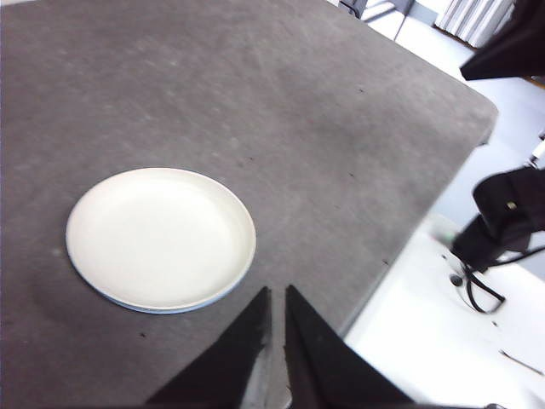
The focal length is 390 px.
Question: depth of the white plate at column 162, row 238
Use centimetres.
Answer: ~46.9 centimetres

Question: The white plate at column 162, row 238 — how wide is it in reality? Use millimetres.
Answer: ~211 millimetres

